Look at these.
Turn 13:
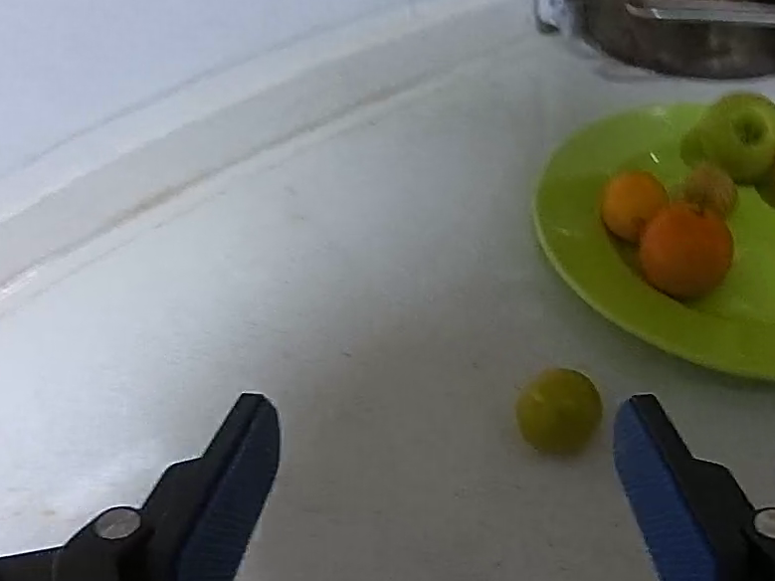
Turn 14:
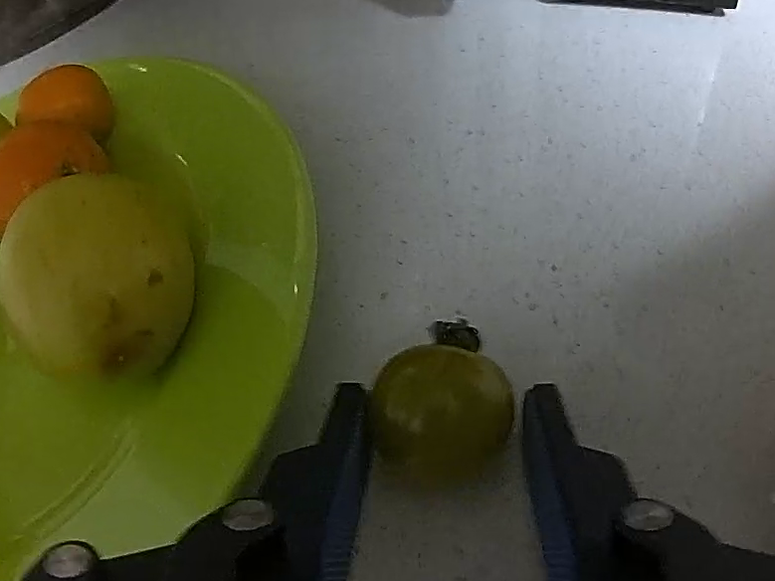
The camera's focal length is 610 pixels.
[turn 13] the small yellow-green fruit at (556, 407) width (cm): 3.0
